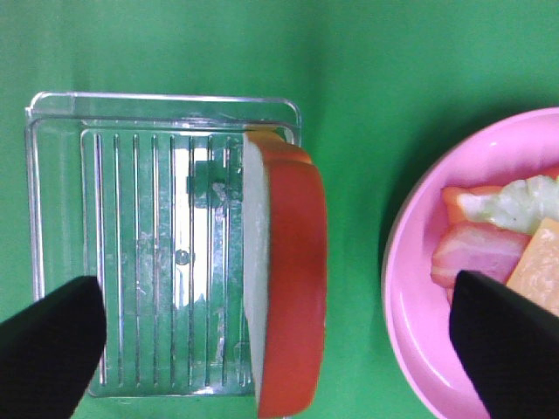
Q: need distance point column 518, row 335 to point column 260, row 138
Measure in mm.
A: roughly 135 mm
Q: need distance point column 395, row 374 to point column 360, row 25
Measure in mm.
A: roughly 227 mm
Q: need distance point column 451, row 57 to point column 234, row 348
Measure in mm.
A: roughly 229 mm
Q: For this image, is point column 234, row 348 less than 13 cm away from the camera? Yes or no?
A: no
